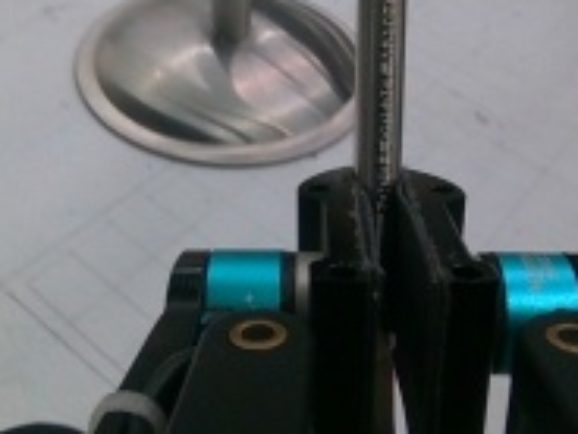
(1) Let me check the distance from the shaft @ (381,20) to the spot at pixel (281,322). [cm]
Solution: I get 5.0 centimetres.
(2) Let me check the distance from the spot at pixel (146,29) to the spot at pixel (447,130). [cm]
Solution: I get 16.1 centimetres.
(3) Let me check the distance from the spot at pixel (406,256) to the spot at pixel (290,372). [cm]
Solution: I get 3.2 centimetres.
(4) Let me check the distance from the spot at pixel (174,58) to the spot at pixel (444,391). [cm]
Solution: I get 28.3 centimetres.
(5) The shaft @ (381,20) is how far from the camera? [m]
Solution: Its depth is about 0.099 metres.
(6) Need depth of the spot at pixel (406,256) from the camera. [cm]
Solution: Estimated at 9.1 centimetres.
